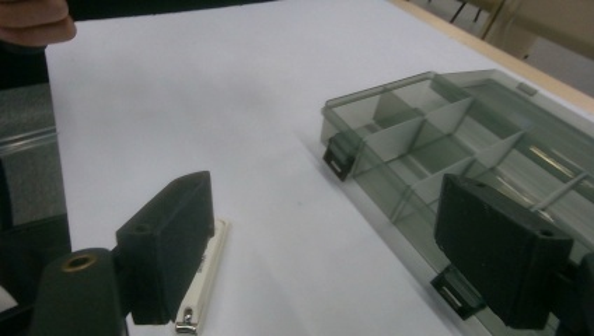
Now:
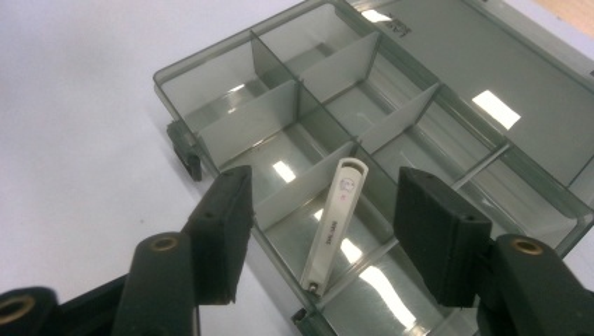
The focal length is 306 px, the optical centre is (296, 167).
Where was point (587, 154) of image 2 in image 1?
out of view
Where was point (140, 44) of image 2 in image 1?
[284, 92]
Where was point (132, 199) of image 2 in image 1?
[291, 188]
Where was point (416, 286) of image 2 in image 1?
hidden
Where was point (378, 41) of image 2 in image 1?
[471, 104]
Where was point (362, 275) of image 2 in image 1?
hidden
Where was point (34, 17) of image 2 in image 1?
[209, 68]
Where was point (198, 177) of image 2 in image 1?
[343, 178]
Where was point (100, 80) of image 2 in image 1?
[258, 110]
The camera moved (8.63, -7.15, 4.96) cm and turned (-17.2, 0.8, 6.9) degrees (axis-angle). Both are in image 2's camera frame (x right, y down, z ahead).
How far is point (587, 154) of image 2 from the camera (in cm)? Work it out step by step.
In image 1: out of view, so can't triangulate
Depth ≈ 19.7 cm
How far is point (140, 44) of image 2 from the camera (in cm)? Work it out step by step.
In image 1: (284, 92)
Lens distortion: small
With the camera's turn undone = (284, 92) rotated by (17.2, -0.8, -6.9) degrees = (262, -14)
Parallax in x = 262 - 140 = 122 px
Pixels from centre = 262 - 296 = -34 px
Depth = (focal length · move right - pixels from centre · move ahead) / parallax = (306 · 8.63 - (-34) · 4.96) / 122 = (2640.78 - (-168.64)) / 122 = 2809.42 / 122 = 23.0 cm
